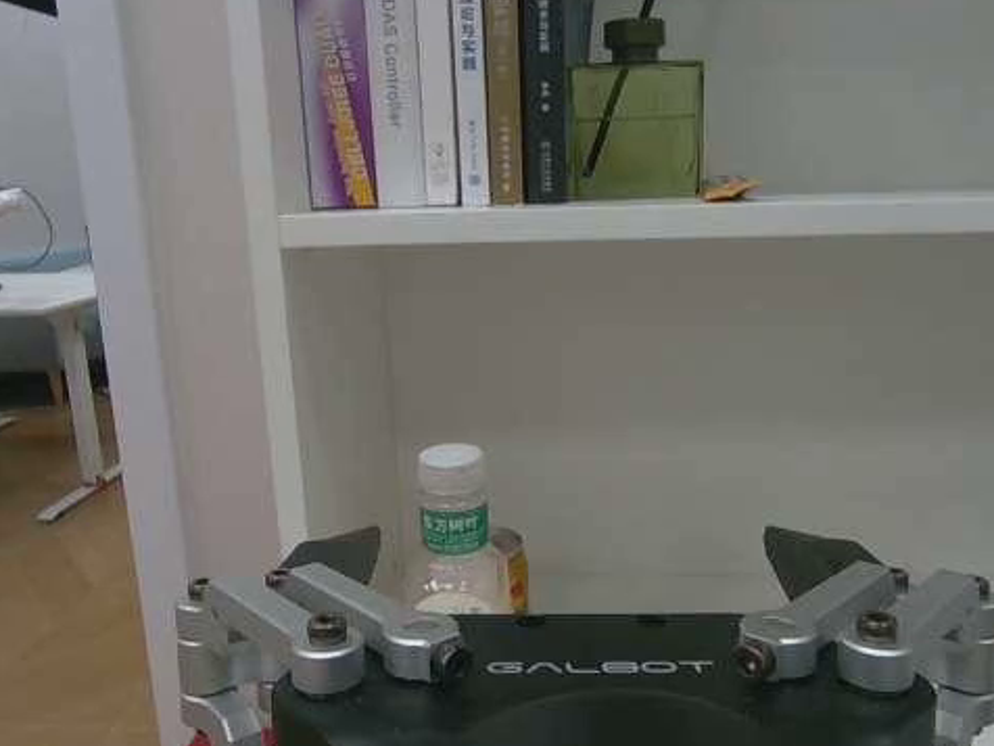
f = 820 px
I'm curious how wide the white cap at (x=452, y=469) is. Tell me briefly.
0.039 m, roughly.
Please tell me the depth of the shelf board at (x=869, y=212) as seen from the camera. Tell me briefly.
0.443 m from the camera.
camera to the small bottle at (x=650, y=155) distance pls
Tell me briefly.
0.553 m or so.
